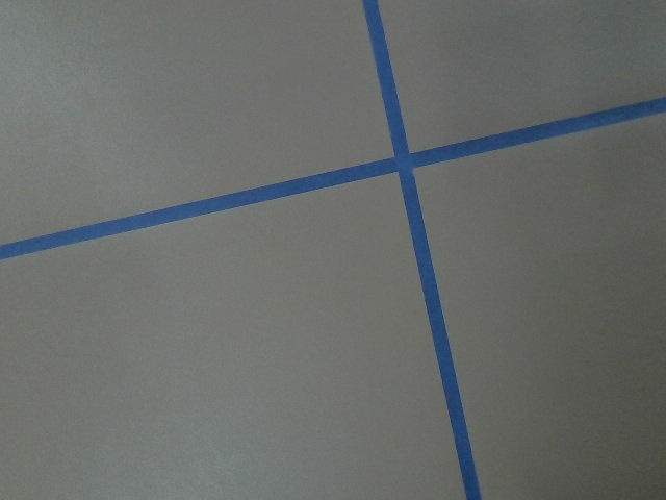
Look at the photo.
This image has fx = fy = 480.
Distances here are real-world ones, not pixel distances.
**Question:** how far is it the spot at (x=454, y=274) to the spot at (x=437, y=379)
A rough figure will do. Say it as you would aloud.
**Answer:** three inches

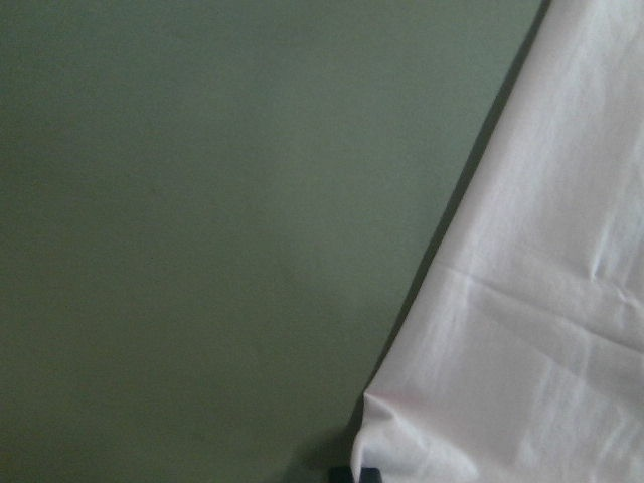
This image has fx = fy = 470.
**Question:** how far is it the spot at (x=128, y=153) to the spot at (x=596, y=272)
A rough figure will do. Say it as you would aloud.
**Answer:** seven inches

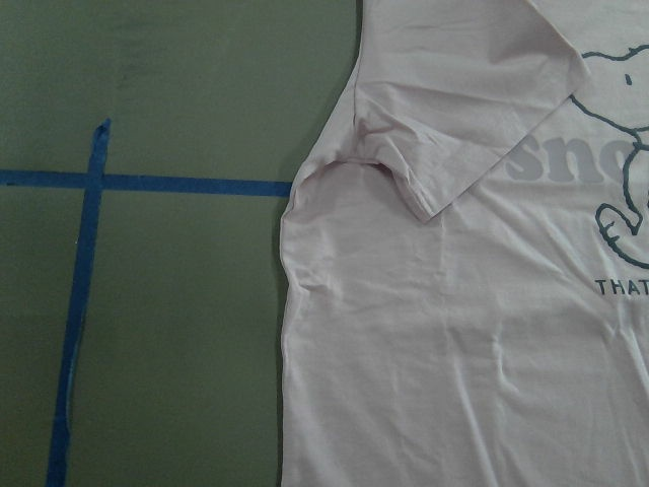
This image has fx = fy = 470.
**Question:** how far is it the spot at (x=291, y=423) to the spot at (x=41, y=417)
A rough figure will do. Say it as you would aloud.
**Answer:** five inches

